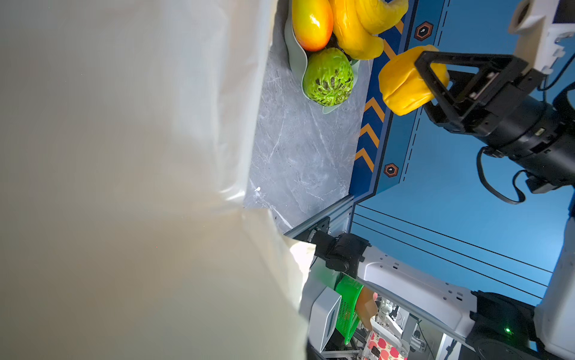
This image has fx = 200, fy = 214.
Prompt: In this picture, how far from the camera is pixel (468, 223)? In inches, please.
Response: 23.3

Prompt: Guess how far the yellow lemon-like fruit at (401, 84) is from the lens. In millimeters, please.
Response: 251

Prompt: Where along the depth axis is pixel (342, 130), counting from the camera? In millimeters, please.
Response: 547

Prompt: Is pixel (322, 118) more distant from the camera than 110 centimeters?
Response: no

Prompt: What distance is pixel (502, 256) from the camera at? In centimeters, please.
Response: 55.6

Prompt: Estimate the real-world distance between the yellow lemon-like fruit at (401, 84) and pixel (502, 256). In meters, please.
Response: 0.638

